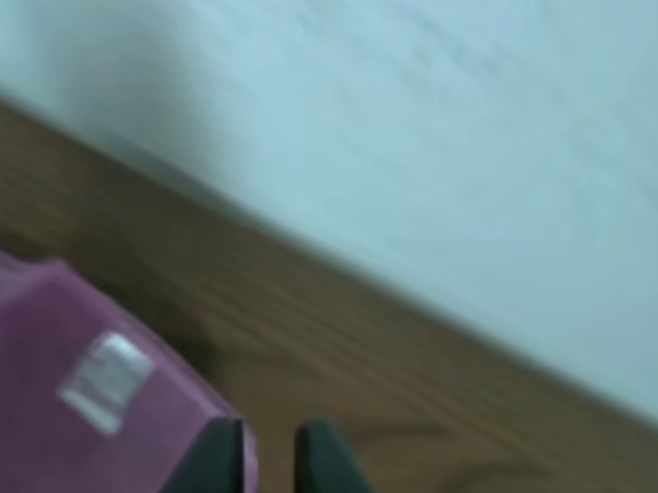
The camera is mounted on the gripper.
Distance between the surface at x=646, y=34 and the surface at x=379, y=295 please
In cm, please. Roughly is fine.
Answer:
21
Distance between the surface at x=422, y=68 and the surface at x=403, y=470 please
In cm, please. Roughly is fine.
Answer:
22
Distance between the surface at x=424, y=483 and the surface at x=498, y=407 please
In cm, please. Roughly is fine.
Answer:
9
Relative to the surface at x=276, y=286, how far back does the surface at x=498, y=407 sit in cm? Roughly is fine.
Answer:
8
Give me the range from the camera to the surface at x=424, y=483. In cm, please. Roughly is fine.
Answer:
41
